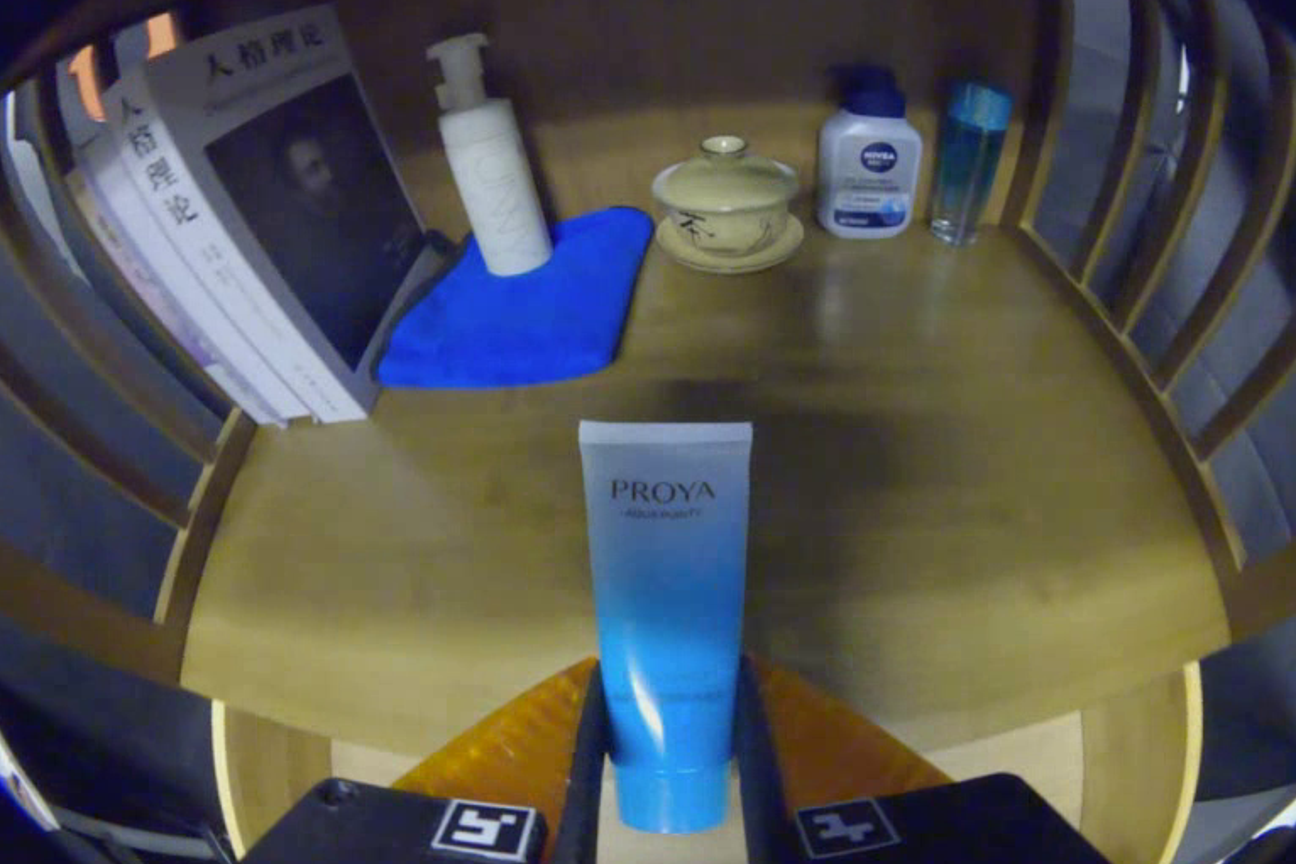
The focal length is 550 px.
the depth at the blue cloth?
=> 28.5 cm
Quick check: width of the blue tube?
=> 3.5 cm
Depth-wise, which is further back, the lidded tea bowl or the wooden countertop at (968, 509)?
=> the lidded tea bowl
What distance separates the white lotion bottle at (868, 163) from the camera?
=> 25.4 cm
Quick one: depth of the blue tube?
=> 12.2 cm
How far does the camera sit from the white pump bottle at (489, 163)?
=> 24.5 cm
